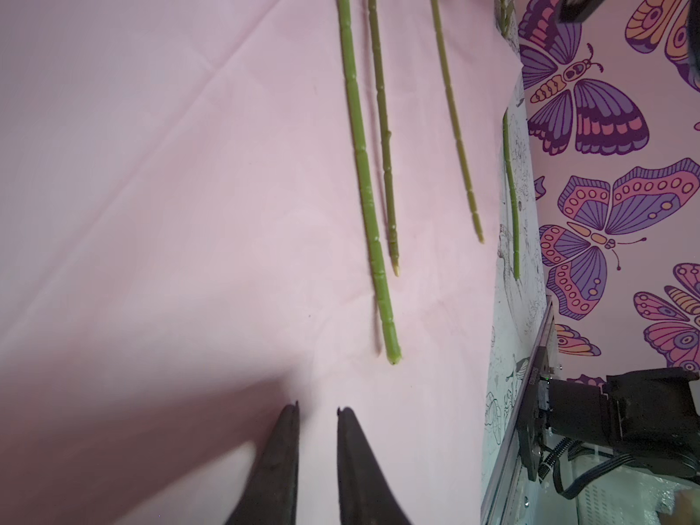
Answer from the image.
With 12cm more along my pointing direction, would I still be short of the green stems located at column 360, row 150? No
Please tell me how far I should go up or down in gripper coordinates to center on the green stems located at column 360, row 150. You'd move 69mm up.
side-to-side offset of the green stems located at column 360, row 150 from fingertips Should be 21mm right.
